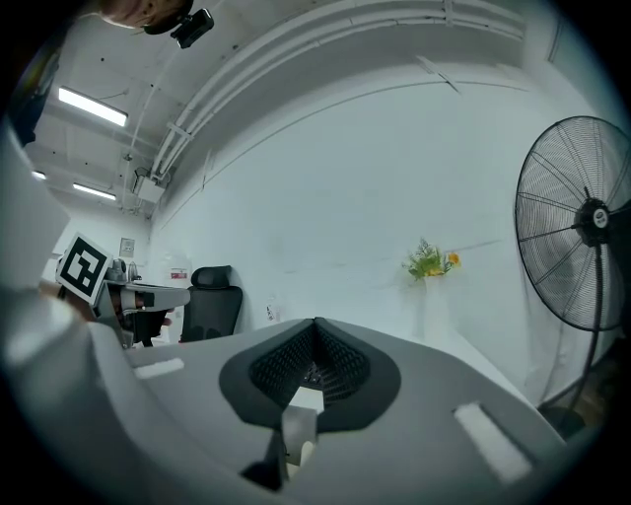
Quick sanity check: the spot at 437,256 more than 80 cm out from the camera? No.
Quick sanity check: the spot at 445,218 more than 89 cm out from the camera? No.
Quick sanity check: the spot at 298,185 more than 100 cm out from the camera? No.
